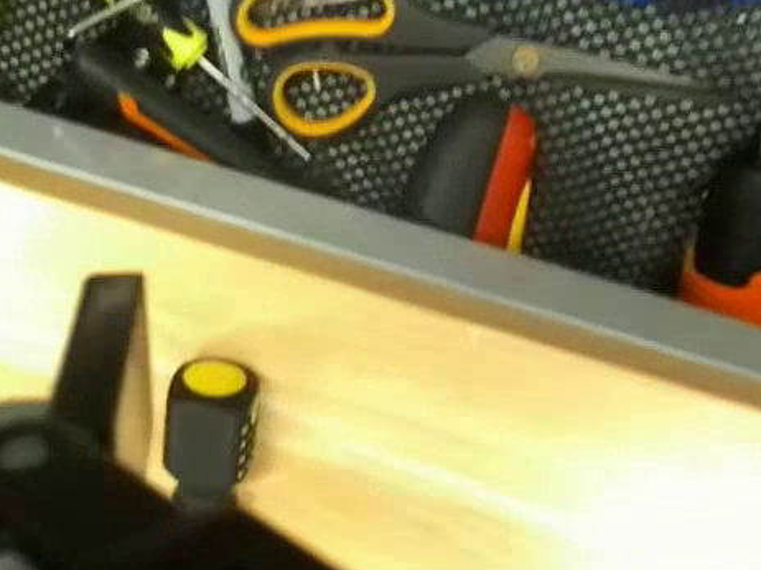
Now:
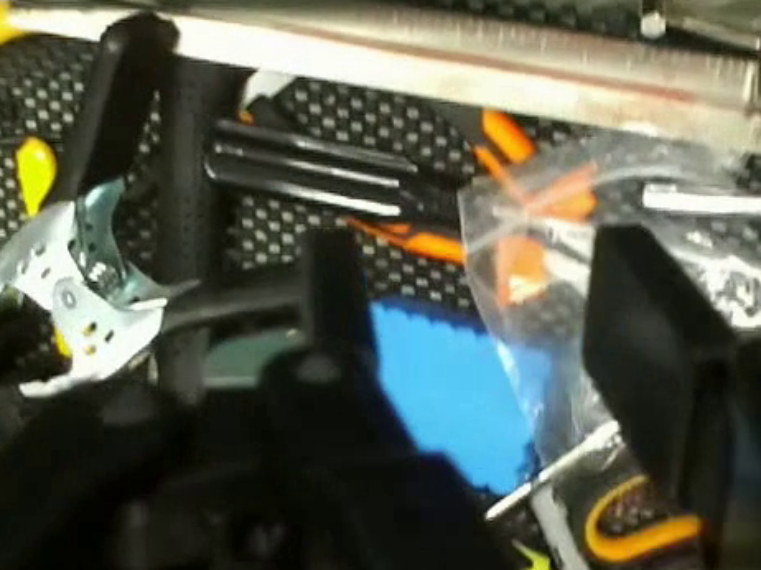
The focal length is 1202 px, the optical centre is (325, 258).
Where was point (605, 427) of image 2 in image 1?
out of view
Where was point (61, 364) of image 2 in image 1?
out of view
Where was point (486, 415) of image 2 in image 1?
out of view
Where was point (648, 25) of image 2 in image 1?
out of view
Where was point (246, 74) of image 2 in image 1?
out of view
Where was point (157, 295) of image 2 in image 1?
out of view
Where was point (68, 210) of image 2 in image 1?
out of view
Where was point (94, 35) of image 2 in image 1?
out of view
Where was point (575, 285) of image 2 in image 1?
out of view
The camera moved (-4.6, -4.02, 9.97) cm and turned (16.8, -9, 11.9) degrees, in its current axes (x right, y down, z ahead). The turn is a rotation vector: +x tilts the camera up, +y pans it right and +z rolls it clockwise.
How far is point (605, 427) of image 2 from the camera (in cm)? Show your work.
In image 1: out of view, so can't triangulate
Depth by eye ≈ 36.7 cm
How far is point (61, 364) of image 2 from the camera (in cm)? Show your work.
In image 1: out of view, so can't triangulate
Depth by eye ≈ 40.0 cm
